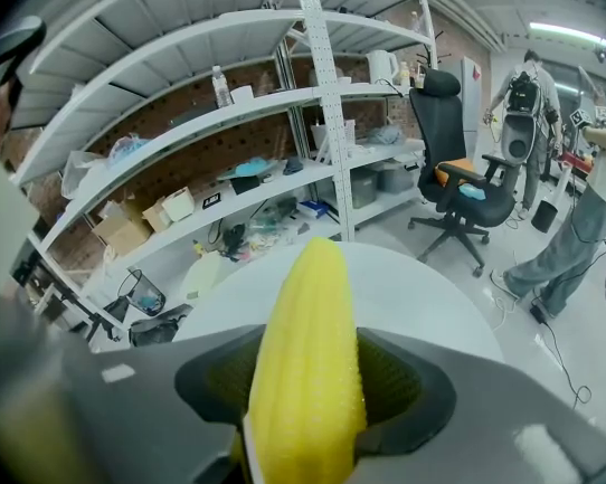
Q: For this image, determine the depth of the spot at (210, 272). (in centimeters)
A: Roughly 76.9 centimeters from the viewpoint.
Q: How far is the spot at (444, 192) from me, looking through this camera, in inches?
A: Looks like 26.6 inches.
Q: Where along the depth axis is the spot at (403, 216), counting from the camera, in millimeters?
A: It's about 1337 millimeters away.
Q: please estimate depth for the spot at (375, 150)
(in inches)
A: The depth is 38.9 inches.
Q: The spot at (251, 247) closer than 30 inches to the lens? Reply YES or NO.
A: NO
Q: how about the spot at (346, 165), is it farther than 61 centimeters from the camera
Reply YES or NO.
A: YES
